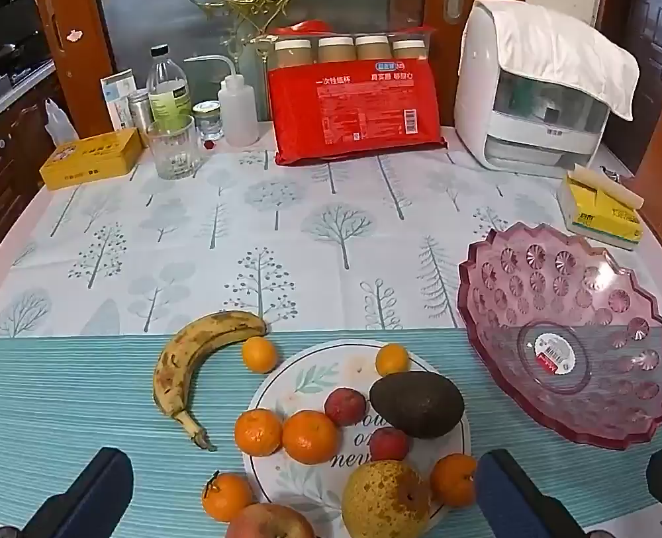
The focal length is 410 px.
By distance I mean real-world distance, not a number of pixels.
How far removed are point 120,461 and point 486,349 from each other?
29.7 centimetres

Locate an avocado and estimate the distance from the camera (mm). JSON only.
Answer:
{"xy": [418, 403], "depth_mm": 307}

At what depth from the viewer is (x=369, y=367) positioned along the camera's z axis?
38.2 centimetres

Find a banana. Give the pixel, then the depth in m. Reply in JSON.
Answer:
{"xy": [186, 362], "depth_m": 0.353}

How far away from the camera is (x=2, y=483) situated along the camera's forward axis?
264 mm

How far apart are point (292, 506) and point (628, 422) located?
1.051ft

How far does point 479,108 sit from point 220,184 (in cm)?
43.1

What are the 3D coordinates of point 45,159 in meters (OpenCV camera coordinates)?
(-1.283, -0.569, 1.496)

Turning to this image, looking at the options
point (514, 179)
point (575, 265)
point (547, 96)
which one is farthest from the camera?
point (514, 179)

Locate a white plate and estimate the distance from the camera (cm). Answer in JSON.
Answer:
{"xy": [302, 372], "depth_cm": 37.7}

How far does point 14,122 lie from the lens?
1.262 metres

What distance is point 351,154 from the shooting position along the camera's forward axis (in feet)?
2.105

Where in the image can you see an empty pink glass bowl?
[567, 339]

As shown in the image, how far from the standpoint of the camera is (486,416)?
34.7 cm

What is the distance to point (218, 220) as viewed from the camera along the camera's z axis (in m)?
0.540

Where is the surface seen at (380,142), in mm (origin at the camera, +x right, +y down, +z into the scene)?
(81, -207, 637)

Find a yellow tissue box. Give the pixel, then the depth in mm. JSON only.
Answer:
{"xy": [603, 210], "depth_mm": 521}

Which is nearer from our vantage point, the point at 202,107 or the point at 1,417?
the point at 1,417

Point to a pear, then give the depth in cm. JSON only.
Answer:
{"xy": [386, 504], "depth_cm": 23.9}

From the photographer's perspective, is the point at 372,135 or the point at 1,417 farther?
the point at 372,135

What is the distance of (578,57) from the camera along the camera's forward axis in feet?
1.592

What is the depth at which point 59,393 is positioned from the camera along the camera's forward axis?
344 mm

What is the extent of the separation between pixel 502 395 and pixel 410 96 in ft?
1.579
